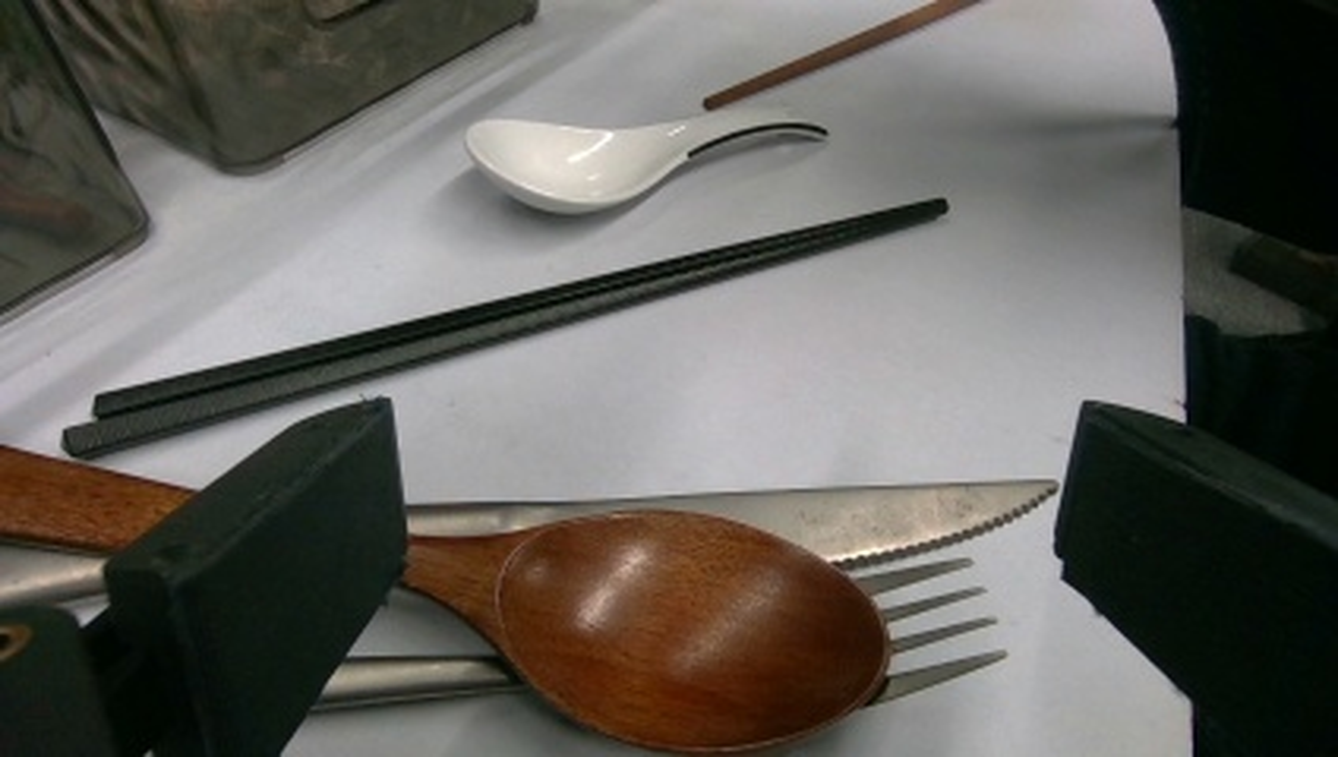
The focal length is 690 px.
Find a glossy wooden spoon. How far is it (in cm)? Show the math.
Position in the image: (686, 629)
Endpoints: (481, 632), (885, 632)
Span in the image = 885 - 481 = 404 px
Actual span ≈ 6.6 cm
Depth = focal length * actual span / span in the image = 690 * 6.6 / 404 = 11.3 cm
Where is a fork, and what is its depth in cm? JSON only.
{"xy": [373, 679], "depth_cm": 11.4}
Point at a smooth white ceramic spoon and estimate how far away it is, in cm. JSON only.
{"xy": [572, 168], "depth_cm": 20.4}
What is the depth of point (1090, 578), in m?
0.07
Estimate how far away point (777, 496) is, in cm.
14.9
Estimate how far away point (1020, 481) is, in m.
0.16
